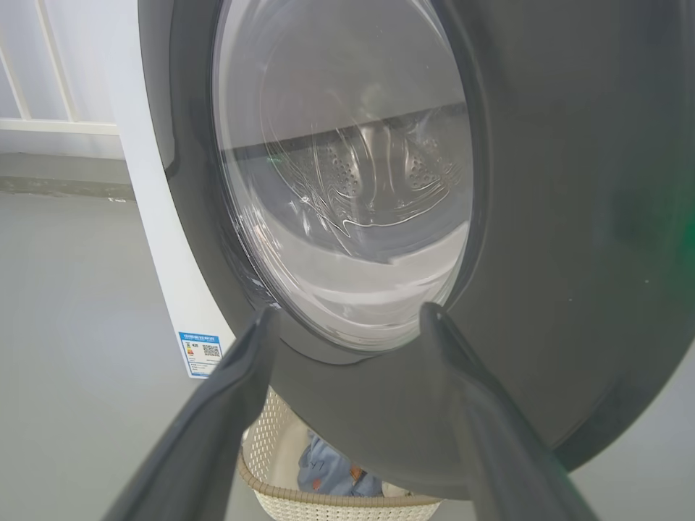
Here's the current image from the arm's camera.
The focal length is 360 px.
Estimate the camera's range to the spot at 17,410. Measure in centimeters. Estimated at 57.5 centimeters.
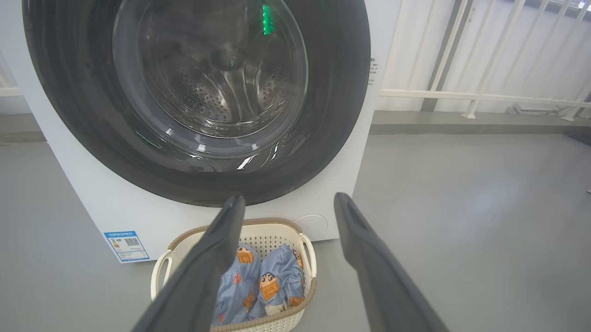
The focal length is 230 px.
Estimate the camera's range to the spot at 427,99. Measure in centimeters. Estimated at 140.6 centimeters.
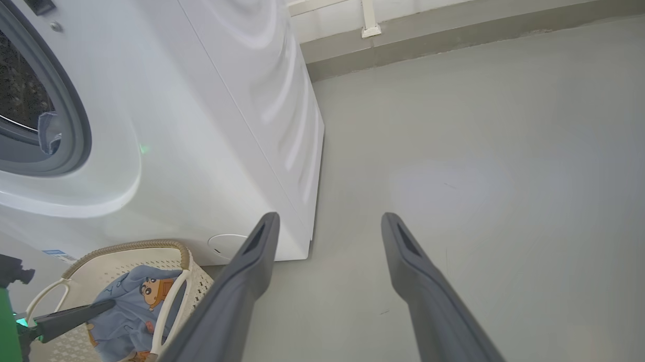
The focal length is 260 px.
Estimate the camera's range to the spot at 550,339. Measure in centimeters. Estimated at 29.6 centimeters.
